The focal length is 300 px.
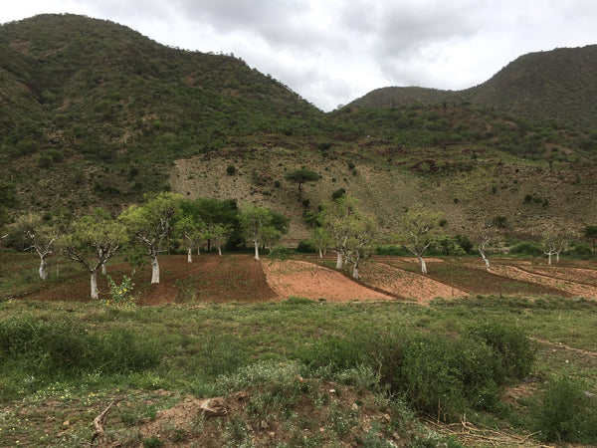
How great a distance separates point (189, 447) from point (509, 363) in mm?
8156

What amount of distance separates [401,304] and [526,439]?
44.2 feet

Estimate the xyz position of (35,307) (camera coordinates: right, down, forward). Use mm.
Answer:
(-12971, 4095, 14672)

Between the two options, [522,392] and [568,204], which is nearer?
[522,392]

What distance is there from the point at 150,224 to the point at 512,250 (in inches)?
1863

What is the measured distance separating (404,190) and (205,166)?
41541 millimetres

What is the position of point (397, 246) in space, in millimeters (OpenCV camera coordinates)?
(14446, 3267, 43438)

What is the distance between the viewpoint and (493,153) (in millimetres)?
77375

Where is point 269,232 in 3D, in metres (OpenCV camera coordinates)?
(-3.33, 0.96, 33.78)

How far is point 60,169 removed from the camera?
5206cm

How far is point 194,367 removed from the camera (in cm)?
730

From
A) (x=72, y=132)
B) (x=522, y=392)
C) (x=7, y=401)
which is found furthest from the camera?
(x=72, y=132)

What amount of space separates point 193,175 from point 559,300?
55011mm

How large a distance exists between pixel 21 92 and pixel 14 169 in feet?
127

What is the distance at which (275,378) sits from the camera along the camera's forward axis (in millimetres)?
4855

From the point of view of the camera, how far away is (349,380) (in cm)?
557

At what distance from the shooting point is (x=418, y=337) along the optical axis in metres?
7.23

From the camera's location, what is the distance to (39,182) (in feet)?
156

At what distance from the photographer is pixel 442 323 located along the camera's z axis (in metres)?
12.8

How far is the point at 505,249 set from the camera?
44969 millimetres

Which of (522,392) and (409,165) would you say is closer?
(522,392)

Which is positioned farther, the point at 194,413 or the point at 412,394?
the point at 412,394

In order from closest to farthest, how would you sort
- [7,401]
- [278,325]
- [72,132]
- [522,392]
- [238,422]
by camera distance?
[238,422], [7,401], [522,392], [278,325], [72,132]
